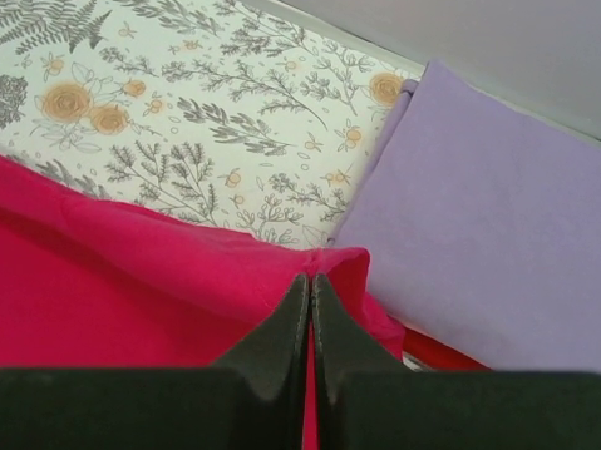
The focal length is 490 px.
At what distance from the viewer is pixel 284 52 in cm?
47.4

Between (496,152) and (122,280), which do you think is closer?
(122,280)

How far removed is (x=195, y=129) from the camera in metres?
0.430

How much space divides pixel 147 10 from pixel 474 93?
31.7 centimetres

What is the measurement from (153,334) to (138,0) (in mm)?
336

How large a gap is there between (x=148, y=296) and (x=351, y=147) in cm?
21.7

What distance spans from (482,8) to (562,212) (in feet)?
0.656

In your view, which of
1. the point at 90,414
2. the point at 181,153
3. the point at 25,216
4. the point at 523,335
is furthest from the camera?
the point at 181,153

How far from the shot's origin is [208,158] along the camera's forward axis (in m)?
0.420

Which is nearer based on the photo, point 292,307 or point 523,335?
point 292,307

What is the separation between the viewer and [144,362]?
0.326 m

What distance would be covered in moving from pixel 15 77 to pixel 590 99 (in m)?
0.529

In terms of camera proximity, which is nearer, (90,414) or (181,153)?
(90,414)

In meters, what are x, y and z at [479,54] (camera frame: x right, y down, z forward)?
(0.176, -0.167, 0.475)

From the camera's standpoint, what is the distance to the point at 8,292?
0.331 m

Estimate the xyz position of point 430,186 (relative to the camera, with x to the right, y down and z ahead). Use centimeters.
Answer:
(9.5, -2.8, 35.6)

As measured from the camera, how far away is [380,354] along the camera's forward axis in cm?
8.8

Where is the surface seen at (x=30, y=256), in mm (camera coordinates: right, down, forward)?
(-185, 21, 342)

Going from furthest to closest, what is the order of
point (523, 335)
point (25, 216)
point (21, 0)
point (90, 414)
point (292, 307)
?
point (21, 0) → point (25, 216) → point (523, 335) → point (292, 307) → point (90, 414)

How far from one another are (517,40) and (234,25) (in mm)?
269

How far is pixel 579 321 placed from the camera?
334 mm

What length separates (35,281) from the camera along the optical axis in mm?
334

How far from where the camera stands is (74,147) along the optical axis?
1.353ft
